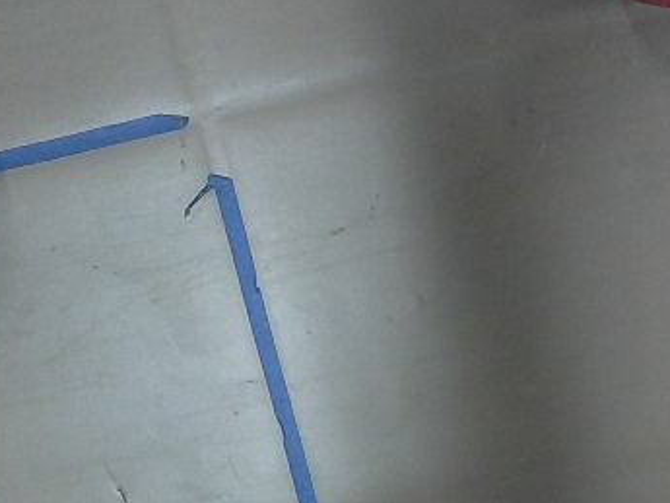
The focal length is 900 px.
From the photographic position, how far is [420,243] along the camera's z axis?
1.524 ft

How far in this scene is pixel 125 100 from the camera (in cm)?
45.9

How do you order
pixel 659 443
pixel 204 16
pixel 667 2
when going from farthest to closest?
pixel 659 443 > pixel 204 16 > pixel 667 2

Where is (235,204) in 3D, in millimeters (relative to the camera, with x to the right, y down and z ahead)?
(-51, -24, 467)

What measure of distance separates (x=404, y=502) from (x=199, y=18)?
279 millimetres

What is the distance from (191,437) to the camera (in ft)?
1.630

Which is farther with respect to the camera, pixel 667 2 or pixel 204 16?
pixel 204 16

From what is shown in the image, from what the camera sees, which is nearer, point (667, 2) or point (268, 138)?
point (667, 2)

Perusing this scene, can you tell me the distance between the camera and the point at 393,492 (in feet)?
1.628

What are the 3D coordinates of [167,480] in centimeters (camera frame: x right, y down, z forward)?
(-9.3, 12.8, 50.3)

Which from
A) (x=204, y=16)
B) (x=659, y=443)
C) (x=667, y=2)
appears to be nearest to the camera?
(x=667, y=2)

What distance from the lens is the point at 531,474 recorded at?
1.602ft

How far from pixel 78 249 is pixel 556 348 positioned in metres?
0.256

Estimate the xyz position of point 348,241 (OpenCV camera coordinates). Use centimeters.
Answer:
(0.7, -0.5, 46.7)

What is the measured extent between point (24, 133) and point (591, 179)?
288 millimetres

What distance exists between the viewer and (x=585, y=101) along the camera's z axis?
0.443 m

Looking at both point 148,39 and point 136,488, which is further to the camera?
point 136,488

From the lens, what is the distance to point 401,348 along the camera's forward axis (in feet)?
1.567

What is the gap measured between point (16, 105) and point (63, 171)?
3.9 centimetres

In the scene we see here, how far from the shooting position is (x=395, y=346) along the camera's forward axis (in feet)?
1.567

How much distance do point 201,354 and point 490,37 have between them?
0.222 m

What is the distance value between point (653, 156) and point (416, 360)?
0.528 ft

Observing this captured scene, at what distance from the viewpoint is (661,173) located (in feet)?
1.470
